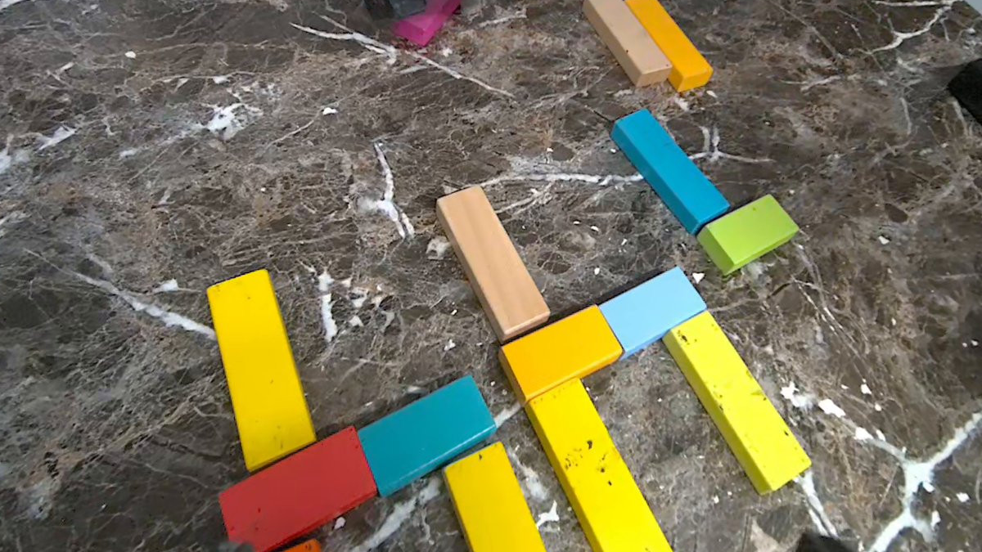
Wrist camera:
Question: how wide the red block at pixel (x=314, y=483) is? In inches, please. Leave out the unit.
Answer: 1.2

Question: Checking: how far is the red block at pixel (x=314, y=483) from my camera right now? In inches, please. Leave out the unit.
Answer: 9.5

